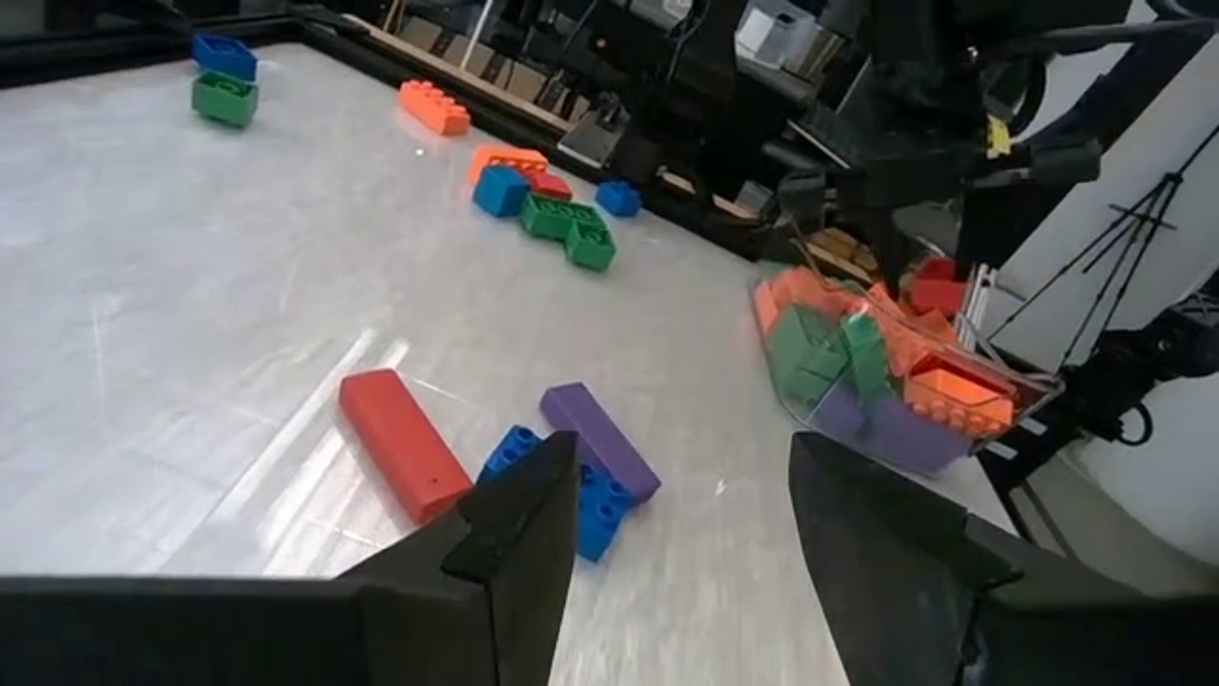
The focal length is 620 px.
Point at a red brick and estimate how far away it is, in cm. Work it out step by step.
Position in the image: (402, 443)
Edges: (372, 459), (428, 420)
Apparent size = √((428 − 372)² + (459 − 420)²) = 68 px
Actual size ≈ 2.8 cm
Depth = focal length × actual size / apparent size = 620 × 2.8 / 68 = 25.5 cm
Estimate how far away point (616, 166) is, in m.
0.636
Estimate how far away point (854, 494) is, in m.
0.079
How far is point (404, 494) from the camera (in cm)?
25.1
